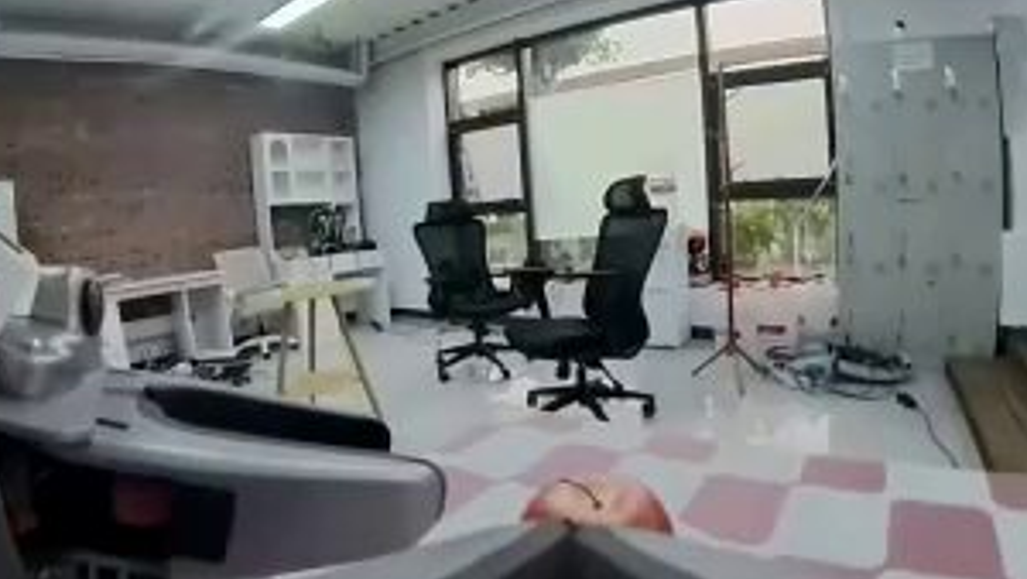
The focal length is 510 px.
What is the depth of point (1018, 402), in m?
1.915
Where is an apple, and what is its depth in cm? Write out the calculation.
Location: (607, 501)
Opposite edges: (534, 493), (666, 509)
Span in pixels = sqrt((666 - 534)^2 + (509 - 493)^2) = 133 px
Real span ≈ 6.9 cm
Depth = focal length * real span / span in pixels = 510 * 6.9 / 133 = 26.5 cm
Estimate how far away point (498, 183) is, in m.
4.781
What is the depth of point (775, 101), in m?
3.616
